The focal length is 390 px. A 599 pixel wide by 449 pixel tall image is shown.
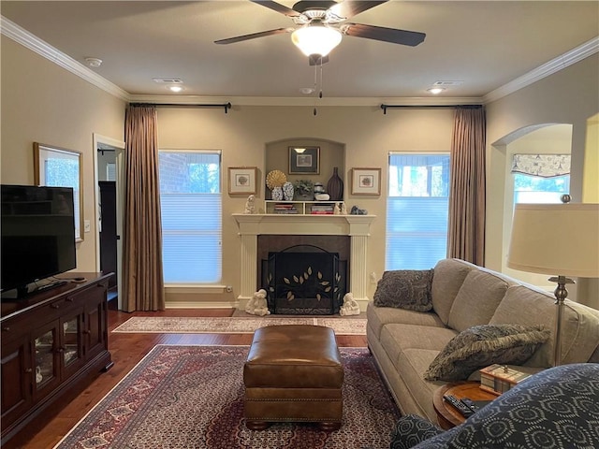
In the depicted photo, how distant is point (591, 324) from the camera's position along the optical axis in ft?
6.12

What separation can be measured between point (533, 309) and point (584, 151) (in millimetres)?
1922

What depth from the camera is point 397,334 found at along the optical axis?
9.20 ft

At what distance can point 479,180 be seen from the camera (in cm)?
498

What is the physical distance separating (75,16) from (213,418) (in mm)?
2919

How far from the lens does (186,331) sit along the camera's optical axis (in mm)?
4344

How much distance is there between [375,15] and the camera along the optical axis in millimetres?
2721

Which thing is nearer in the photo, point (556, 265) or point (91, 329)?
point (556, 265)

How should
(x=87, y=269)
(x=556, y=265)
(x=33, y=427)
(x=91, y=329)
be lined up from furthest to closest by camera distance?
(x=87, y=269) → (x=91, y=329) → (x=33, y=427) → (x=556, y=265)

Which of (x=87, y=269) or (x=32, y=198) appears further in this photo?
(x=87, y=269)

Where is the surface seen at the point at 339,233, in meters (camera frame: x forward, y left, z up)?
(5.12, -0.52, -0.12)

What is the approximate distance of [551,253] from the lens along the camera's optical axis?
158cm

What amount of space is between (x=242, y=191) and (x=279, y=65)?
1814 millimetres

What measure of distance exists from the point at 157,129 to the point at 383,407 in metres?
4.18

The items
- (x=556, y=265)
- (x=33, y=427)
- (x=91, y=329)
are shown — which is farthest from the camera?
(x=91, y=329)

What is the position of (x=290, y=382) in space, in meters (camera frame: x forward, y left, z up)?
(2.40, 0.05, -0.96)

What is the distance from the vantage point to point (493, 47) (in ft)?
10.8

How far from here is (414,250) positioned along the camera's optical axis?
5.30 meters

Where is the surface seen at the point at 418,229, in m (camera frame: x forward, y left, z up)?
(5.28, -1.60, -0.07)

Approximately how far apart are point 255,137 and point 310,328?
295 centimetres

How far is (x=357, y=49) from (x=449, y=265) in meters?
2.02

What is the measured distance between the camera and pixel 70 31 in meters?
3.02
